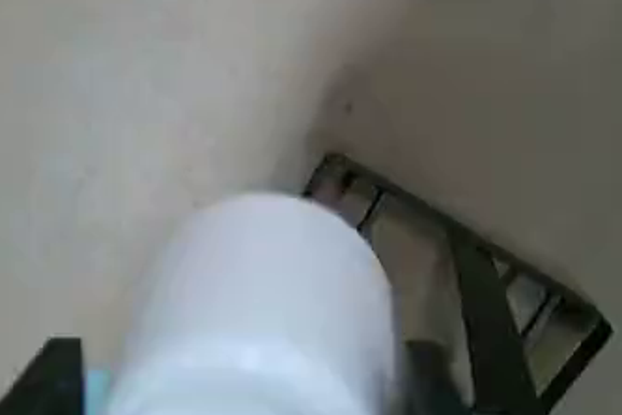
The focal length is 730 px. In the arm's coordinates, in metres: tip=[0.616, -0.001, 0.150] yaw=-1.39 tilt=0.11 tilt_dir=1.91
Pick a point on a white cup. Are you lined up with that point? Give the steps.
White cup: at (247, 393)
Spot straight below the gripper: (247, 368)
Error right in the picture: about 0.005 m
Error up in the picture: about 0.011 m (measured in the arm's xy plane; from this camera angle, the point appears below the landing spot)
Picture right, in the arm's axes = (cos(yaw), sin(yaw)) = (cos(-1.39), sin(-1.39)) = (0.180, -0.984)
Picture up, in the arm's axes = (-sin(yaw), cos(yaw)) = (0.984, 0.180)
Move = error right * picture right + error up * picture up = 0.005 * (0.180, -0.984) + 0.011 * (0.984, 0.180) = (0.012, -0.003) m
Target = tip + move = (0.616, -0.001) + (0.012, -0.003) = (0.628, -0.004) m
Distance to move = sqrt(0.012^2 + (-0.003)^2) = 0.012 m
Lined up (within 0.02 m)? 0.012 < 0.02, so yes
